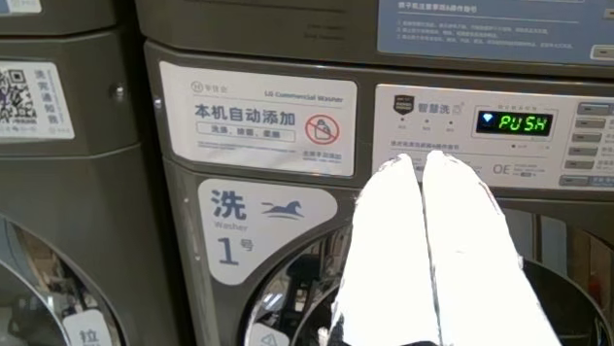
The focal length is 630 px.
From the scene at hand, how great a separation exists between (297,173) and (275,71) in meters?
0.110

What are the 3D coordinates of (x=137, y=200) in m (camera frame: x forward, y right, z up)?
(0.753, -0.192, -0.032)

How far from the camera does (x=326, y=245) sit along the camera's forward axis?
0.695 metres

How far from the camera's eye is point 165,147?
684mm

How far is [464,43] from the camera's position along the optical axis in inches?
21.39

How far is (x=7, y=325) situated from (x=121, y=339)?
5.81 inches

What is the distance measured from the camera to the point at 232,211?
690 millimetres

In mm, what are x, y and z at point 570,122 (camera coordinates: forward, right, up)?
(574, 246, 47)

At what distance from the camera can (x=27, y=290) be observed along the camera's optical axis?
0.823 metres

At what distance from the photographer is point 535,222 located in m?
0.648

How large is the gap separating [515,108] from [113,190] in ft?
1.455

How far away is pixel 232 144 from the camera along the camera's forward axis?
25.26 inches

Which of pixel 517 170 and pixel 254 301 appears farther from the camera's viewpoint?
pixel 254 301

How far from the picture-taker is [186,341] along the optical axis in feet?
2.974

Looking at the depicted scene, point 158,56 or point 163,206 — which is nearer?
point 158,56

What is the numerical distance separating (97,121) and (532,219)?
1.521ft

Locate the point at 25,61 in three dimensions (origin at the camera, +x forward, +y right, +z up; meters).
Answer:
(0.642, -0.267, 0.106)

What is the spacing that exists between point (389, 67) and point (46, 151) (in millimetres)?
376

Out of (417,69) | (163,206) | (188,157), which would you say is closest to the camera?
(417,69)

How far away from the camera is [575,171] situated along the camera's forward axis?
0.603 meters

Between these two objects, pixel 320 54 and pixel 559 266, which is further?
pixel 559 266

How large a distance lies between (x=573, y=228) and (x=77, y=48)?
0.532m

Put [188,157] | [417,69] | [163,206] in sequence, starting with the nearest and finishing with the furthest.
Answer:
[417,69], [188,157], [163,206]
